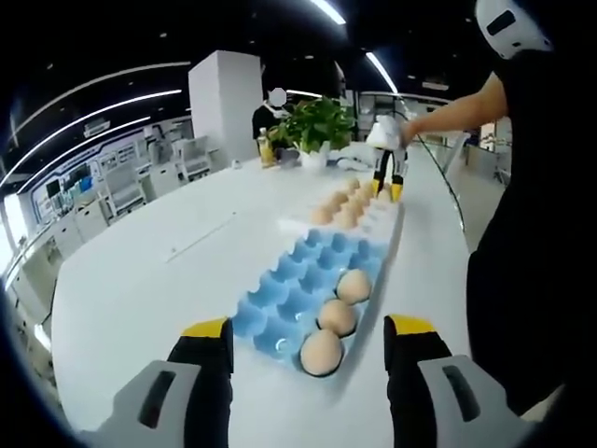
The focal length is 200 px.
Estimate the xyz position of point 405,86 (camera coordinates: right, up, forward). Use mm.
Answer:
(2537, 3573, 3597)

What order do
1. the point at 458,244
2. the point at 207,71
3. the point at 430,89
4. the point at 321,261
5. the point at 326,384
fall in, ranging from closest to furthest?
the point at 326,384, the point at 321,261, the point at 458,244, the point at 207,71, the point at 430,89

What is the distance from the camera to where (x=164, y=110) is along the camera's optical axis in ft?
11.253

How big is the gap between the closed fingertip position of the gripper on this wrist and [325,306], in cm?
8.6

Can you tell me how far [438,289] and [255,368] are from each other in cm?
28.4

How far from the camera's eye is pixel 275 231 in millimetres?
433

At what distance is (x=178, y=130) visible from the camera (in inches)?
157.15

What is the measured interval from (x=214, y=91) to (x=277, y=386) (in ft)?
12.078

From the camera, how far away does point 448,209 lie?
0.482 m

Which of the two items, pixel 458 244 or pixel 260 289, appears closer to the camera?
pixel 260 289

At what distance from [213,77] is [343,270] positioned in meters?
3.675

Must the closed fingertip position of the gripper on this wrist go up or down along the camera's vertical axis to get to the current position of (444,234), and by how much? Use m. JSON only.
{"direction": "up", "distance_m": 0.034}

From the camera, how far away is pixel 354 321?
0.637 feet

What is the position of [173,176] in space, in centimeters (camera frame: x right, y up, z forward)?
(-174.3, 66.7, 213.6)

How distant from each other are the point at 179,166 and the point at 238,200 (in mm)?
2402

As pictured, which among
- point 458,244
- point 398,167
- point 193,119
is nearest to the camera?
point 458,244

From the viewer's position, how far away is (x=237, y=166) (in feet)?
3.530

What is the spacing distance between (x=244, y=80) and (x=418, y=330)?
154.52 inches

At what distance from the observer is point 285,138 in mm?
832

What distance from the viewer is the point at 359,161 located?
839 mm

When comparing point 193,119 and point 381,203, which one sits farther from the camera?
point 193,119

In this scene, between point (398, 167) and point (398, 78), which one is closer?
point (398, 167)

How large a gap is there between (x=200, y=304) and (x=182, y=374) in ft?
0.827

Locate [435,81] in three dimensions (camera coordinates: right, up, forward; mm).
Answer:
(3252, 3644, 3115)

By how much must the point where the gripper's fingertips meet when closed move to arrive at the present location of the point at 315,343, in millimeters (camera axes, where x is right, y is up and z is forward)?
(13, -59, 41)

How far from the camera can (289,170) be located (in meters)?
0.897

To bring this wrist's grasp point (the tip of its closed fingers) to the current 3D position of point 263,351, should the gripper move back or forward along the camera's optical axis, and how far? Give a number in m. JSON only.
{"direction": "forward", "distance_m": 0.053}
